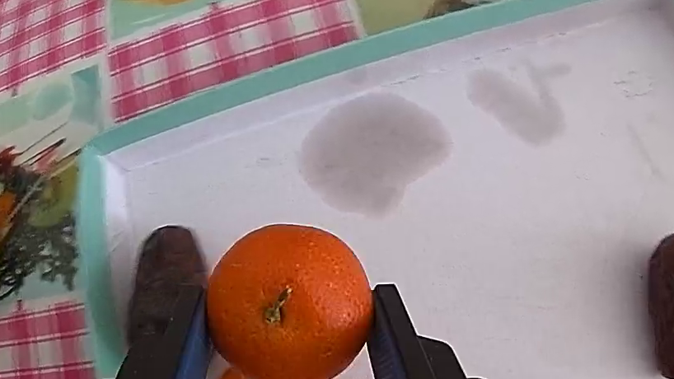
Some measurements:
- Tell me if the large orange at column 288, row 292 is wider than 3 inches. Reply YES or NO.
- NO
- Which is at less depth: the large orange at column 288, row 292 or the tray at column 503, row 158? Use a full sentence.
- Comparing how far the large orange at column 288, row 292 and the tray at column 503, row 158 are from the camera, the nearer is the large orange.
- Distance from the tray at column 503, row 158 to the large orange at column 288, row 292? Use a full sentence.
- The distance separating the large orange at column 288, row 292 and the tray at column 503, row 158 is roughly 5.0 inches.
